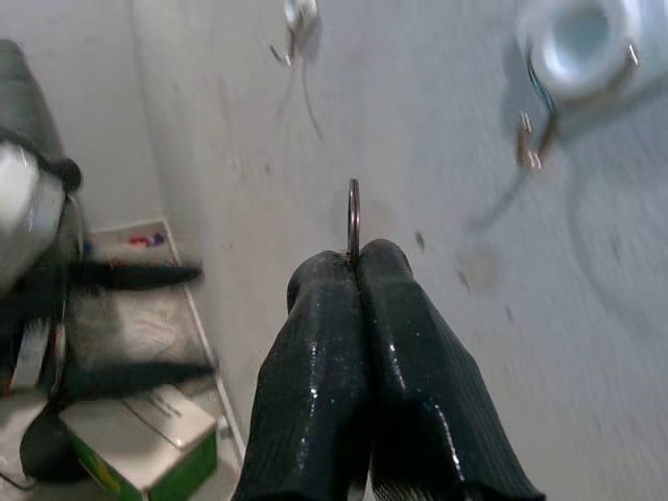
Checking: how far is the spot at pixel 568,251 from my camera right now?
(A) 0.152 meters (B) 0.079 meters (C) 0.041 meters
(A) 0.152 meters
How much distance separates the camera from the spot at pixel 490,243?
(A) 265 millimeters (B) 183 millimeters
(B) 183 millimeters
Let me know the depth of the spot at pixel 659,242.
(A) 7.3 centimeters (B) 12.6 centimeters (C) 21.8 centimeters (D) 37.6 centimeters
(B) 12.6 centimeters
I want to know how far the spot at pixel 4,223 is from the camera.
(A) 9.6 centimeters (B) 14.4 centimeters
(B) 14.4 centimeters
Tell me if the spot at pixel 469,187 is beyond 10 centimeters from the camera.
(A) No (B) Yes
(B) Yes
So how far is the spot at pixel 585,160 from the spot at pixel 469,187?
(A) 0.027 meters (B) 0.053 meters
(B) 0.053 meters
